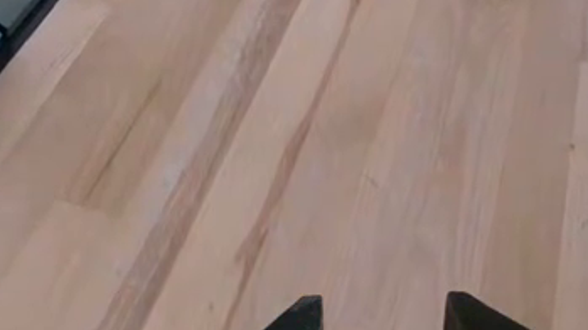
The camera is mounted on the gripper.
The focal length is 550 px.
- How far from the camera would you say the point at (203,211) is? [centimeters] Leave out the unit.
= 35.8
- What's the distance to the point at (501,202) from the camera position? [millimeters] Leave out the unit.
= 364
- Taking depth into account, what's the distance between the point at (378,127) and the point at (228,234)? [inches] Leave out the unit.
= 5.3
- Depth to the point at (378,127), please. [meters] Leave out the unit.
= 0.399
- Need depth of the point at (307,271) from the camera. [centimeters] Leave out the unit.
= 33.5
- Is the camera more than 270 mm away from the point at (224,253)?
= Yes
